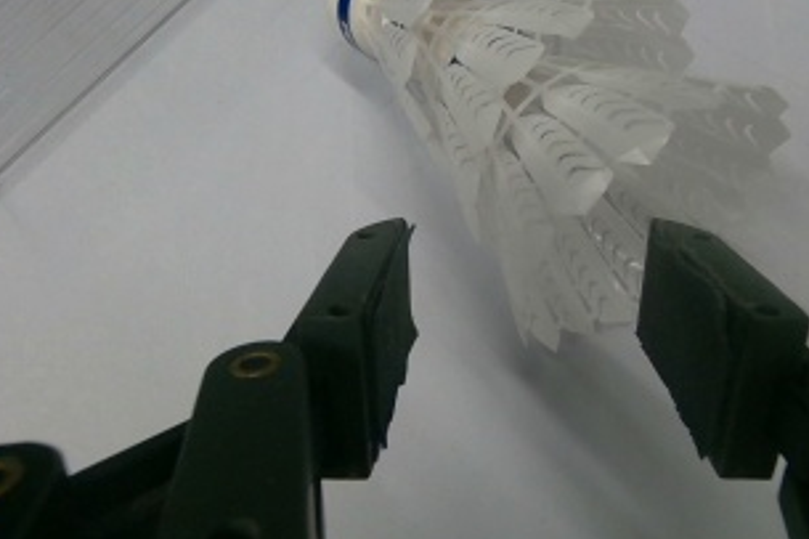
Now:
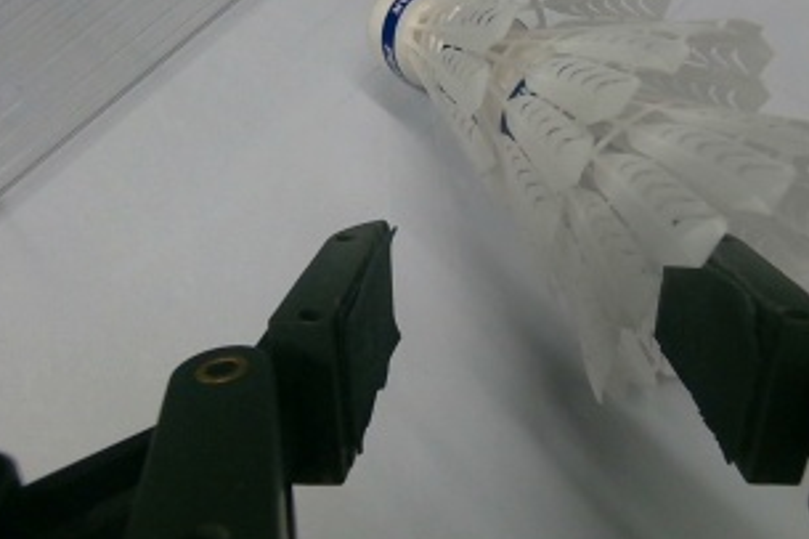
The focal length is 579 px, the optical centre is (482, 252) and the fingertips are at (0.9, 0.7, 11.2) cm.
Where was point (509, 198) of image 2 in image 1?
[447, 162]
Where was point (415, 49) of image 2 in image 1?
[367, 24]
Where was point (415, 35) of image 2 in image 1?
[367, 11]
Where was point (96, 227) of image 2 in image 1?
[85, 205]
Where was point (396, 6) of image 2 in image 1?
out of view
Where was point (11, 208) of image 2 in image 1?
[6, 190]
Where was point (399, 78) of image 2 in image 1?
[359, 52]
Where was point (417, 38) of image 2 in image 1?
[369, 13]
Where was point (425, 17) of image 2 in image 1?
out of view
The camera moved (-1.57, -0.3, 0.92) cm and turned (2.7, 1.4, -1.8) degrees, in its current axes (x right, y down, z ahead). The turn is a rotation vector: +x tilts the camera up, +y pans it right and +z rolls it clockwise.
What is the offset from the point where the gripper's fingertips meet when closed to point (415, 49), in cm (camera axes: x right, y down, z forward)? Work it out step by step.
In image 1: (367, 24)
Lens distortion: small
With the camera's turn undone = (367, 24) rotated by (-2.7, -1.4, 1.8) degrees = (361, 50)
Shift in x = 361 − 415 = -54 px
Pixels from centre = 361 − 482 = -121 px
Depth = (focal length × move right − pixels from centre × move ahead) ÷ shift = (579 × (-1.57) − (-121) × 0.92) ÷ (-54) = (-909.03 − (-111.32)) ÷ (-54) = -797.71 ÷ (-54) = 14.8 cm
Right of the camera = (x − centre x) × depth ÷ focal length = (415 − 482) × 14.8 ÷ 579 = -1.7 cm
Down from the camera = (y − centre y) × depth ÷ focal length = (49 − 252) × 14.8 ÷ 579 = -5.2 cm
Offset = (right, down, depth) − fingertips = (-1.7, -5.2, 14.8) − (0.9, 0.7, 11.2) = (-2.6, -5.9, 3.6) cm
Between the fingers? no
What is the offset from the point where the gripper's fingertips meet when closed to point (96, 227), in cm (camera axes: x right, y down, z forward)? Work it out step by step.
In image 1: (85, 205)
Lens distortion: small
With the camera's turn undone = (85, 205) rotated by (-2.7, -1.4, 1.8) degrees = (66, 219)
Shift in x = 66 − 96 = -30 px
Pixels from centre = 66 − 482 = -416 px
Depth = (focal length × move right − pixels from centre × move ahead) ÷ shift = (579 × (-1.57) − (-416) × 0.92) ÷ (-30) = (-909.03 − (-382.72)) ÷ (-30) = -526.31 ÷ (-30) = 17.5 cm
Right of the camera = (x − centre x) × depth ÷ focal length = (96 − 482) × 17.5 ÷ 579 = -11.7 cm
Down from the camera = (y − centre y) × depth ÷ focal length = (227 − 252) × 17.5 ÷ 579 = -0.8 cm
Offset = (right, down, depth) − fingertips = (-11.7, -0.8, 17.5) − (0.9, 0.7, 11.2) = (-12.6, -1.5, 6.3) cm
Between the fingers? no
